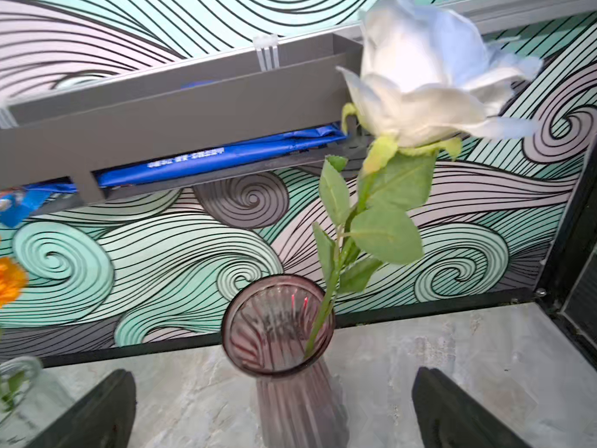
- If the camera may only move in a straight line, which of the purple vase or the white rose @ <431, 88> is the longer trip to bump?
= the purple vase
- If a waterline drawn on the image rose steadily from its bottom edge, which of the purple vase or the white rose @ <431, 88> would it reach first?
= the purple vase
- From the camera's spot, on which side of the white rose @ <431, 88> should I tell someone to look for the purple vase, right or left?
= left
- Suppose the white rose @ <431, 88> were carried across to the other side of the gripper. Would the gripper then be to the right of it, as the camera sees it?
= yes
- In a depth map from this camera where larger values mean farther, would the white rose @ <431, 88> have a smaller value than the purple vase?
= yes
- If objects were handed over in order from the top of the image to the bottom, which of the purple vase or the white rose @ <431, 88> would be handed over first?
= the white rose
